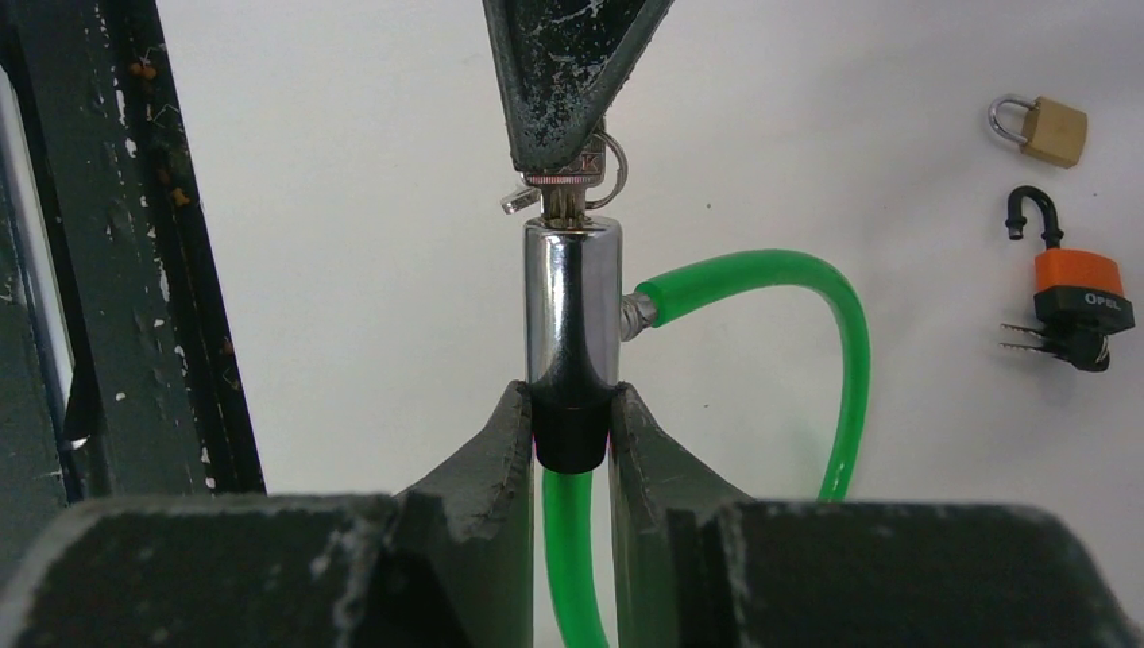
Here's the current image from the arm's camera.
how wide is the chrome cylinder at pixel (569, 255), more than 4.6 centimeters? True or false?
False
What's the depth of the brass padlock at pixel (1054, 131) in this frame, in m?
0.348
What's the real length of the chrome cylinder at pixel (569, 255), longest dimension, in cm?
5.4
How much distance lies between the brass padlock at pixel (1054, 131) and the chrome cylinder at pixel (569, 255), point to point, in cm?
38.5
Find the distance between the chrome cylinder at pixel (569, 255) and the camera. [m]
0.119
